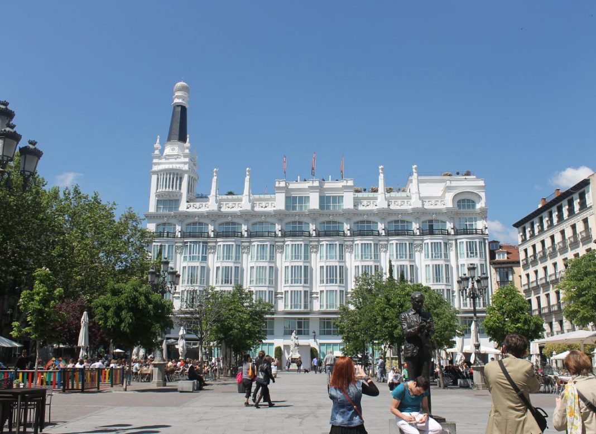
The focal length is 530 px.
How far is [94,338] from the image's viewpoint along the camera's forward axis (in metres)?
39.2

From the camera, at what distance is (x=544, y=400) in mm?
18969

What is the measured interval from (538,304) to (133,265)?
3869 centimetres

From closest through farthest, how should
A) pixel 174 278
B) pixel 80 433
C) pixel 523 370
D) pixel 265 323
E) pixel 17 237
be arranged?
1. pixel 523 370
2. pixel 80 433
3. pixel 174 278
4. pixel 17 237
5. pixel 265 323

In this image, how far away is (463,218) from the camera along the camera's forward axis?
66312 mm

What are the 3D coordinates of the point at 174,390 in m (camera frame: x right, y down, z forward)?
(-5.34, 7.51, 23.09)

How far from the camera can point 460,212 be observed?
217 feet

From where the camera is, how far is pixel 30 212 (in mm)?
33531

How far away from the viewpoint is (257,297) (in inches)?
2514

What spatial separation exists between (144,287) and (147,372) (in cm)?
935

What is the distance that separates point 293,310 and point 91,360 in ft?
106

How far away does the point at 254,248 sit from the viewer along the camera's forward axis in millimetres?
67062

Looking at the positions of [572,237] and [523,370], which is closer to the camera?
[523,370]

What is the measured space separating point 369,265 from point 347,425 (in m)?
59.9

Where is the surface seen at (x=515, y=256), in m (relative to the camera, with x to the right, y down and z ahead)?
(27.35, 5.02, 67.00)

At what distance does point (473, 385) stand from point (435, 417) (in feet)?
65.5

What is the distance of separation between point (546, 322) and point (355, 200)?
90.0ft

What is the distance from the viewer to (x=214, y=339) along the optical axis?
39500 mm

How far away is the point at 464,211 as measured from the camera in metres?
66.1

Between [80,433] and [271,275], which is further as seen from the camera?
[271,275]

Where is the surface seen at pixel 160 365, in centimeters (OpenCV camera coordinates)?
(-639, 689, 2475)

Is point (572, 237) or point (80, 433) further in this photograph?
point (572, 237)

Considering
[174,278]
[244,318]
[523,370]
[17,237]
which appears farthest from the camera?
[244,318]
